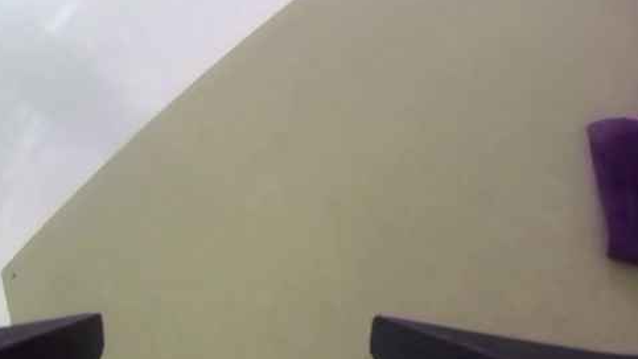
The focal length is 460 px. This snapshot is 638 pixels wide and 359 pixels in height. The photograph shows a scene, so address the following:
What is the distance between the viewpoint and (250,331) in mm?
317

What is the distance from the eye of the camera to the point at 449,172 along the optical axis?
32.8 cm

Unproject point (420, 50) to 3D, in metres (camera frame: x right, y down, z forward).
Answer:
(0.094, -0.115, 0.393)

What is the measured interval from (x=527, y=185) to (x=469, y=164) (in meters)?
0.047

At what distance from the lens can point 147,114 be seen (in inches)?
24.19

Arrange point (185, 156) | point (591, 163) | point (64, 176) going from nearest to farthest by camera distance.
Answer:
1. point (591, 163)
2. point (185, 156)
3. point (64, 176)

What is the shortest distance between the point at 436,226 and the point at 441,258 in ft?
0.078

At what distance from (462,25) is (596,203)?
20.2cm

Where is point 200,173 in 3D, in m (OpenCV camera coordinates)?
(-0.109, -0.006, 0.410)

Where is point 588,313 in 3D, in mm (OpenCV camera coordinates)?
(176, 79, 246)

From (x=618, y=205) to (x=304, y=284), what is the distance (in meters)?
0.234

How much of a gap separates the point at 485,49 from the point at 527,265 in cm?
19.2

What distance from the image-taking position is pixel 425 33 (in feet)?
1.316

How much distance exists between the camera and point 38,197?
0.571 m

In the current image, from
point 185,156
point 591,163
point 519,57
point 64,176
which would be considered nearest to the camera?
point 591,163

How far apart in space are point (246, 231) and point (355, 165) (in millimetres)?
102

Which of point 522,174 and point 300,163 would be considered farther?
point 300,163

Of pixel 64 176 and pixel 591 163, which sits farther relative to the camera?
pixel 64 176

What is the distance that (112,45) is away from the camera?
1.729 feet

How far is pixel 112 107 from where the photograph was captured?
0.576 meters

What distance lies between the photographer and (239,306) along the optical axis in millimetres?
330

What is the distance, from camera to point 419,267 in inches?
11.84

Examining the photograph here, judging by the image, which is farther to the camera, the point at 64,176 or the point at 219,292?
the point at 64,176
